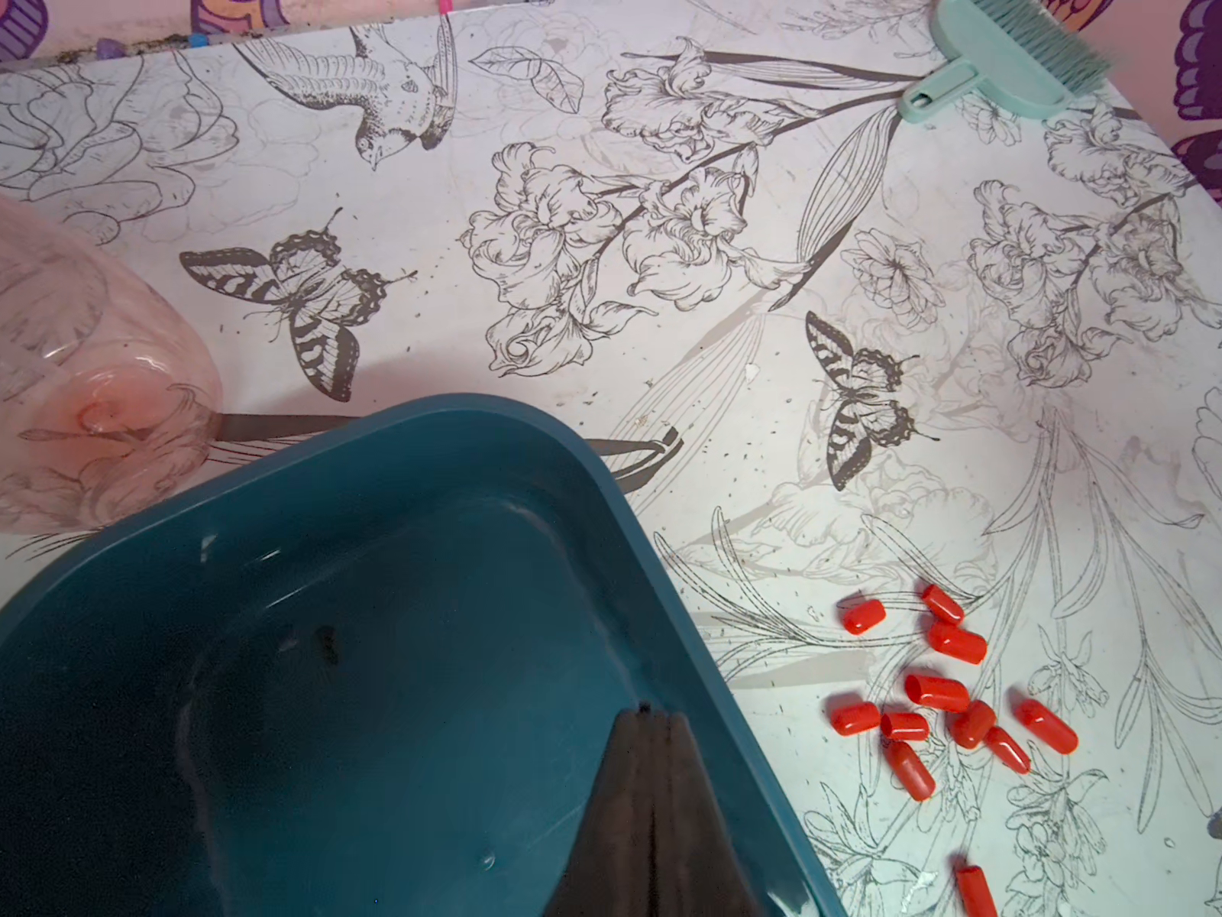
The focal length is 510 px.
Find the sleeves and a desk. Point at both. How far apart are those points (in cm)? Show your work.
Sleeves: pixel (936, 691), depth ≈ 20.9 cm
Desk: pixel (738, 240), depth ≈ 28.4 cm
Gap in the image plane ≈ 21.3 cm
Depth gap = 28.4 - 20.9 = 7.5 cm
Total distance = √(gap in the image plane² + depth gap²) = √(21.3² + 7.5²) = 22.6 cm
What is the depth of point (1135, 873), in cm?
20.8
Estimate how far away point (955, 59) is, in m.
0.37
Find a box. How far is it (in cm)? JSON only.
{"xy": [450, 658], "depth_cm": 18.9}
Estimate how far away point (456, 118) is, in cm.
27.8
